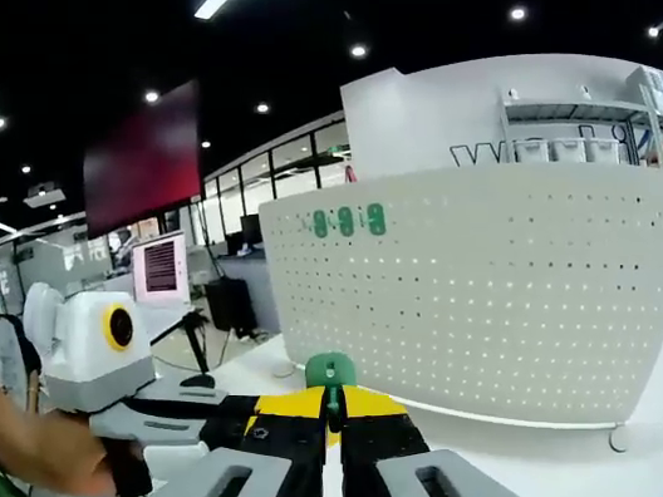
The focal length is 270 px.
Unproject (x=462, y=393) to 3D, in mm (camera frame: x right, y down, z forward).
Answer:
(200, 218, 324)

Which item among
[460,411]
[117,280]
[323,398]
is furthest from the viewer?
[117,280]

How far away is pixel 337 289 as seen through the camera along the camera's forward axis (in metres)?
0.44

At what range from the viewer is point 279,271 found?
0.53 m

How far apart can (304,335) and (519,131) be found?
2616 mm

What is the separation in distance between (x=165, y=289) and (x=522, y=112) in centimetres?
262.4

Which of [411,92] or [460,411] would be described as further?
[411,92]

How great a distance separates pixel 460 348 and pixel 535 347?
11.0 centimetres

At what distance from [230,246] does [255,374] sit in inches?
100.44

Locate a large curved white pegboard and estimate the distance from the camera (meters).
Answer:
(492, 305), 0.282 meters

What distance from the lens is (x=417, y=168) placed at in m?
2.54

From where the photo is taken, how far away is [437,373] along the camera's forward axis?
347 millimetres

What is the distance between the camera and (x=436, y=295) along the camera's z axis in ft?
1.08

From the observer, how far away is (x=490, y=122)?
2.05 metres

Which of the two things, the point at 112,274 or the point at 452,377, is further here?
the point at 112,274

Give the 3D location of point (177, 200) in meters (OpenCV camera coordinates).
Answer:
(-0.399, -0.131, 0.601)

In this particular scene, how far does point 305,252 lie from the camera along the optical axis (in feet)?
1.53

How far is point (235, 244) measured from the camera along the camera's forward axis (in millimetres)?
2891
